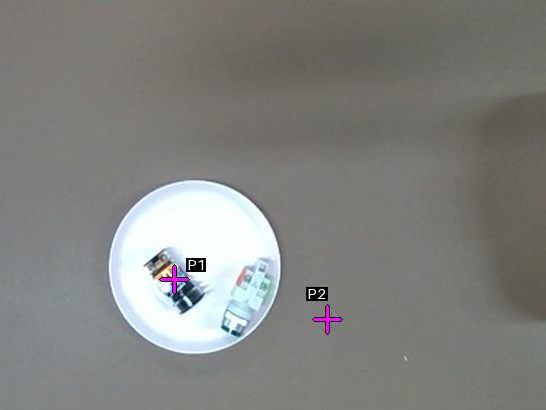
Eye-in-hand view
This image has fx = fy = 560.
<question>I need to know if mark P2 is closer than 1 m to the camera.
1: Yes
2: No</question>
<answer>1</answer>
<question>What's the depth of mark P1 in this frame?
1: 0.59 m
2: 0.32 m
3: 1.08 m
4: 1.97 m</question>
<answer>1</answer>
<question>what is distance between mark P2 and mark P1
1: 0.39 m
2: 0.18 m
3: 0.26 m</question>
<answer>2</answer>
